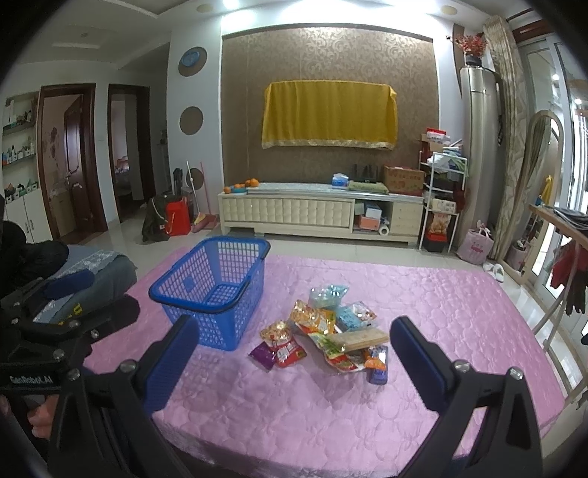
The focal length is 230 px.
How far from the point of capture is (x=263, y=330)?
394 millimetres

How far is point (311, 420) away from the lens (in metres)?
0.248

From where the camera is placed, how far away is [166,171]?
293.5cm

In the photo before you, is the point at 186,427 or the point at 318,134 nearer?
the point at 186,427

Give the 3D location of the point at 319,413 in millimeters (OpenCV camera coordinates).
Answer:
(37, 249, 259)

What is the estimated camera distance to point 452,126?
1508 millimetres

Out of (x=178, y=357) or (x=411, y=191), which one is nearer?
(x=178, y=357)

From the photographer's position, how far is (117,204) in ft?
7.846

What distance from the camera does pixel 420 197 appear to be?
1.585 metres

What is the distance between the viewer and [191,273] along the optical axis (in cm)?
46.8

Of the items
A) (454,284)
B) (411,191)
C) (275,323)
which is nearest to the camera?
(275,323)

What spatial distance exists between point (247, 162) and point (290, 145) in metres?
0.460

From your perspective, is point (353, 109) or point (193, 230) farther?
point (193, 230)

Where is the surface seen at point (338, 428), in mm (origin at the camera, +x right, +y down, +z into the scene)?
(62, 260, 232)

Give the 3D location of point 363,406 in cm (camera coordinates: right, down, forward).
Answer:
(10.4, 24.7, 26.2)

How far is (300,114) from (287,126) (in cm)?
14.9

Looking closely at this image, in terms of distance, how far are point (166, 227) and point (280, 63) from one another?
179.5 centimetres

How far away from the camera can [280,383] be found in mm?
309

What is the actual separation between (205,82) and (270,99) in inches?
28.73

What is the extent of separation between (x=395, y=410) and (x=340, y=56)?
2.220 meters

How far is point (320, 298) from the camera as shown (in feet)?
1.409

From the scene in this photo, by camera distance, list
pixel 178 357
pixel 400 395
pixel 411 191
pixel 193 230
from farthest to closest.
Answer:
1. pixel 193 230
2. pixel 411 191
3. pixel 400 395
4. pixel 178 357

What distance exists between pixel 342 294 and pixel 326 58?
1.994 metres
